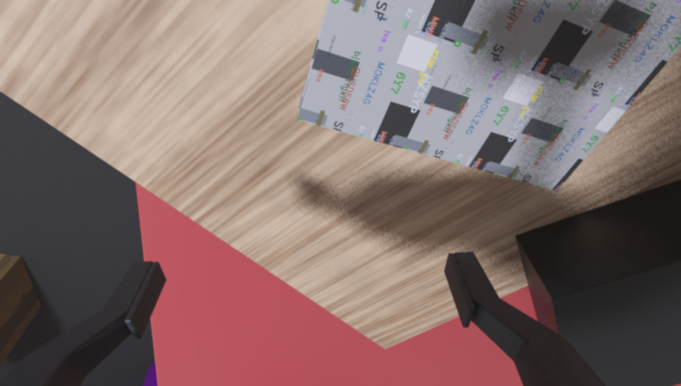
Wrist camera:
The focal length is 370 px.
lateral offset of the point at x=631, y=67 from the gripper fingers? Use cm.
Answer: right 16.6 cm
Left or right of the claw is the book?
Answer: right
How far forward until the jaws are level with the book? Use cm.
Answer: 8.7 cm
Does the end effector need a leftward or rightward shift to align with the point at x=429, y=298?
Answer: right
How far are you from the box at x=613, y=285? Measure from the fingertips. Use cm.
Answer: 20.9 cm
